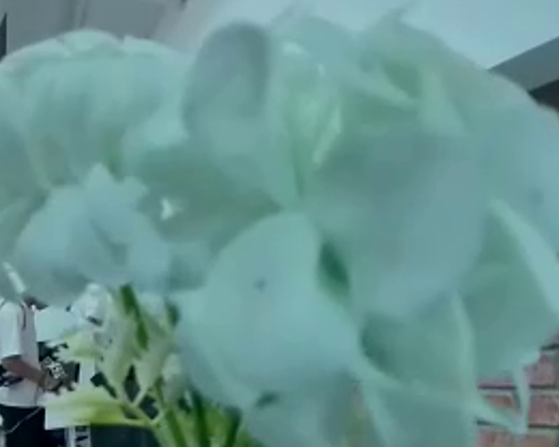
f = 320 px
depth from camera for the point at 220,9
115.5 cm
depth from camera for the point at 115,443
85.1 cm
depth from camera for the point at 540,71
37.5 cm
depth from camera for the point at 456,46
42.7 cm
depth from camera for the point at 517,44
35.8 cm
